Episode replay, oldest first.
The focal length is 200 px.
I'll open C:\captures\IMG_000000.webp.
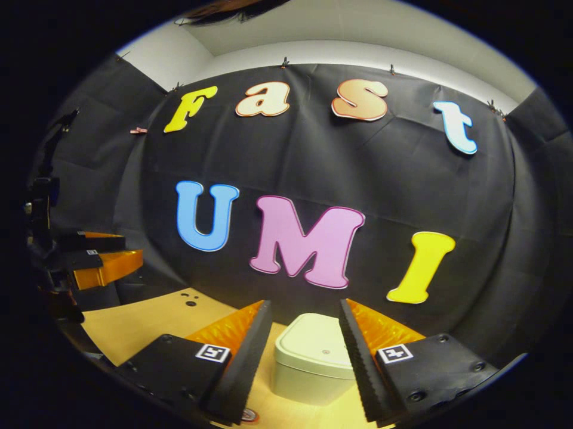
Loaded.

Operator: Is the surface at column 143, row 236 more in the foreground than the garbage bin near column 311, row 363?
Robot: no
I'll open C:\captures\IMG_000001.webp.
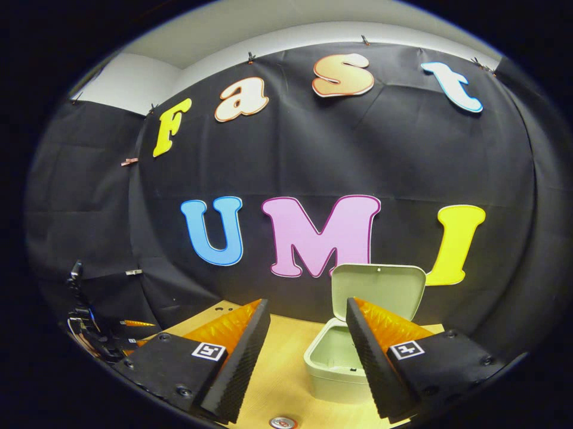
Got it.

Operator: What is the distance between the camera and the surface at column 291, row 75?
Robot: 491 mm
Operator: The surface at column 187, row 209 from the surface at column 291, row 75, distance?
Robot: 701 mm
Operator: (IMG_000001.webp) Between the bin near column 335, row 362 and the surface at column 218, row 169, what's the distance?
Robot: 819 mm
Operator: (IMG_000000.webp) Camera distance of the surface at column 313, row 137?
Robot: 585 mm
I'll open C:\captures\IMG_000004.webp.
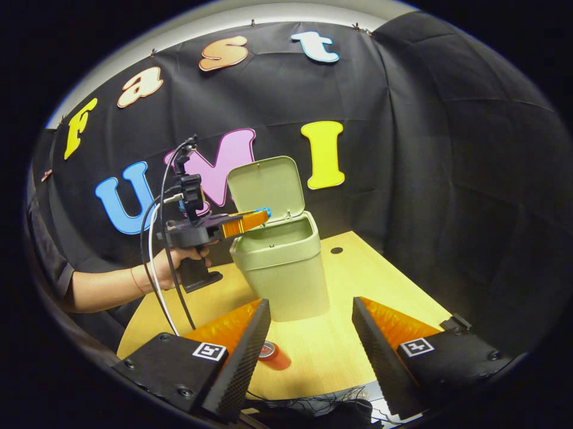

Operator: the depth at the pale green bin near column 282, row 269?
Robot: 389 mm
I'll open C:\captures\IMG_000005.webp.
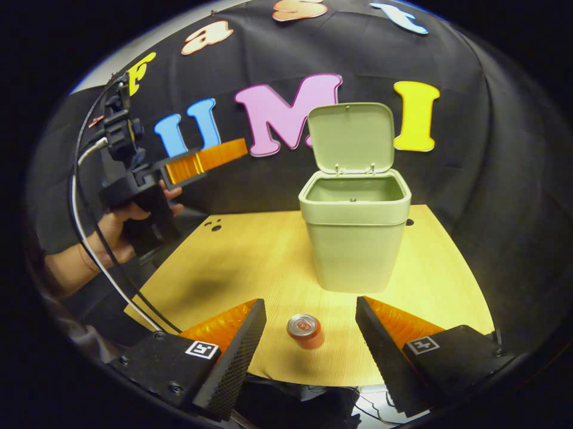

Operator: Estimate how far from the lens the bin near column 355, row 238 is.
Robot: 321 mm
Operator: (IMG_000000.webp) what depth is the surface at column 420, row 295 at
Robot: 475 mm
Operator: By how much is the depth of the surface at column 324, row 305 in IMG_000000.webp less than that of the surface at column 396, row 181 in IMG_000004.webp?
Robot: 95 mm
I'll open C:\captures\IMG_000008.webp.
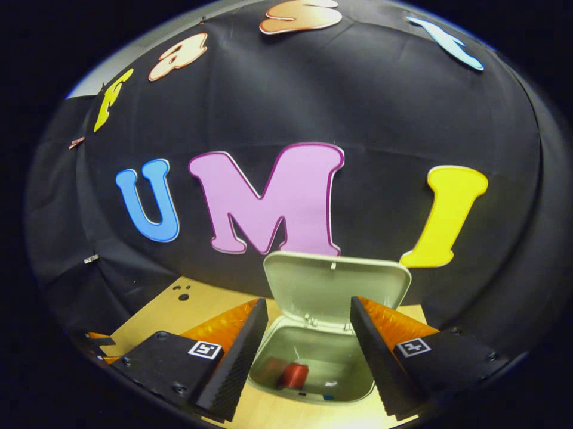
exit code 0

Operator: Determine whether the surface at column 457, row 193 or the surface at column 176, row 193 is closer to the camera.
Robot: the surface at column 457, row 193
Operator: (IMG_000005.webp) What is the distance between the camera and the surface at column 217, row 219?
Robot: 982 mm
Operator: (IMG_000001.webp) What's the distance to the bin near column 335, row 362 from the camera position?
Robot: 385 mm
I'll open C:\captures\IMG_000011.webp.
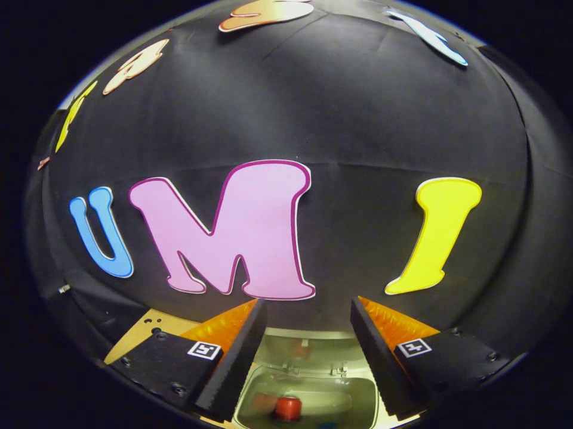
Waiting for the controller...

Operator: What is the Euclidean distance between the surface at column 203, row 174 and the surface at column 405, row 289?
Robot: 455 mm
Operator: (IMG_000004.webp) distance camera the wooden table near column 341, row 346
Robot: 329 mm
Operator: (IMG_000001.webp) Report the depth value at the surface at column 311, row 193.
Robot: 537 mm
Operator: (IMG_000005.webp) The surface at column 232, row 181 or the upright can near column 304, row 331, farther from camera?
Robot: the surface at column 232, row 181
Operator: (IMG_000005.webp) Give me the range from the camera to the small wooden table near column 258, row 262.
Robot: 593 mm
